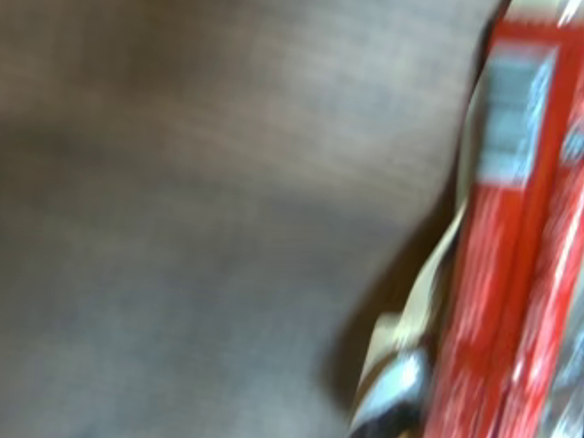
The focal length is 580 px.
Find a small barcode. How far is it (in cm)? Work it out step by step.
Pixel: (517, 68)
Edge pixels: (494, 184), (523, 47)
Span in the image = √((523 − 494)² + (184 − 47)²) = 140 px
True span ≈ 3.5 cm
Distance from the camera = focal length × true span ÷ span in the image = 580 × 3.5 ÷ 140 = 14.5 cm
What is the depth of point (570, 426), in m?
0.085
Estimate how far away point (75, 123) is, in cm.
15.7
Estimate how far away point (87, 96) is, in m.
0.155
